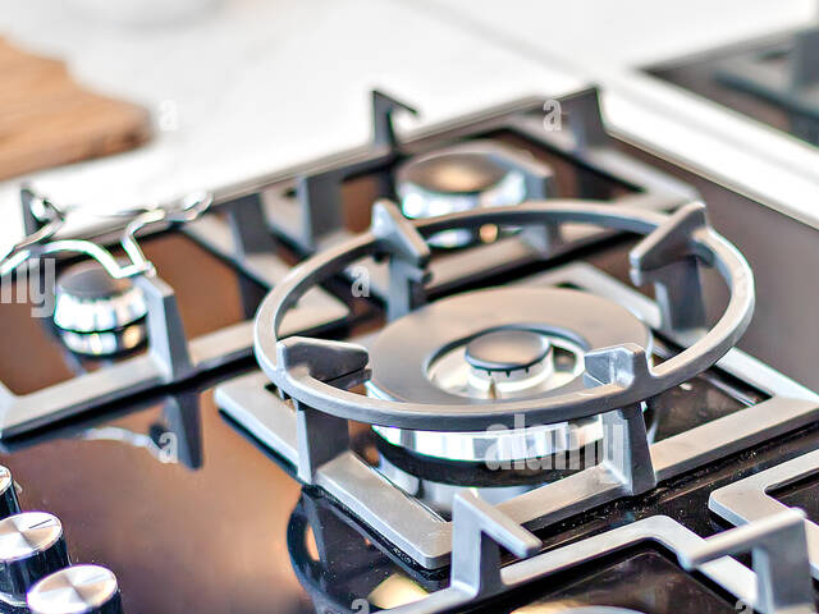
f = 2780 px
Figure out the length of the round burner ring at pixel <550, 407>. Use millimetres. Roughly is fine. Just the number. 216
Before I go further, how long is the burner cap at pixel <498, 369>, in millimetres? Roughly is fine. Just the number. 128
